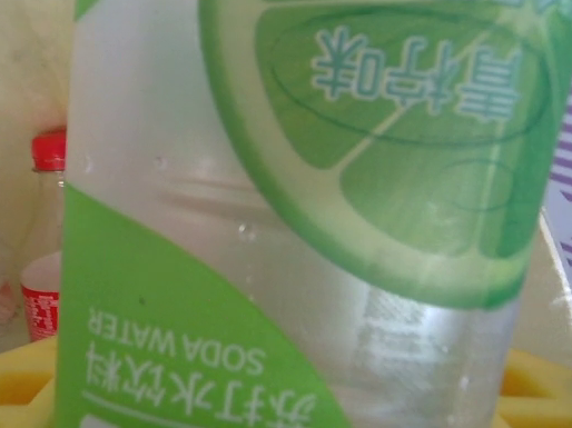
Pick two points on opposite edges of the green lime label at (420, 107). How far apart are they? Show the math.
Real span ~ 4.2 cm
Opposite edges: (218, 107), (563, 107)
Span in pixels = 563 - 218 = 345 px
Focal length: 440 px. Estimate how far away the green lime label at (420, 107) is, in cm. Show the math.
Distance from the camera = focal length * real span / span in pixels = 440 * 4.2 / 345 = 5.4 cm
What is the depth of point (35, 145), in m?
0.237
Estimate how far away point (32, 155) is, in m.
0.240
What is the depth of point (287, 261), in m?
0.052
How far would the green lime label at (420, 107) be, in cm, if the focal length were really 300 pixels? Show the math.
Distance from the camera = focal length * real span / span in pixels = 300 * 4.2 / 345 = 3.7 cm
